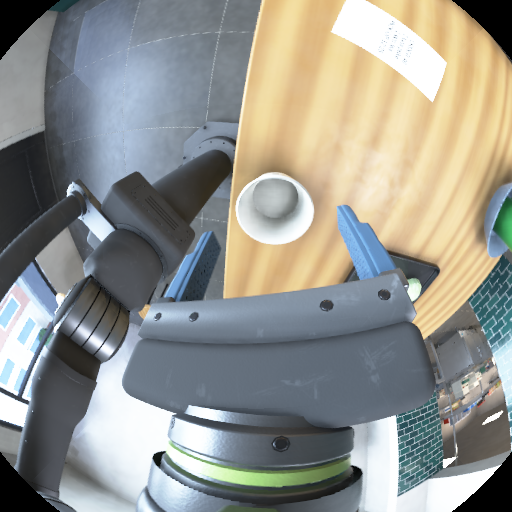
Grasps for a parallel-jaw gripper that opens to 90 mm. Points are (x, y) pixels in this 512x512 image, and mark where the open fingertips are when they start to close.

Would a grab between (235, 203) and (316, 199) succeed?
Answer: Yes

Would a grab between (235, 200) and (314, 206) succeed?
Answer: Yes

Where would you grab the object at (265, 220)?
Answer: [[234, 196], [316, 199]]

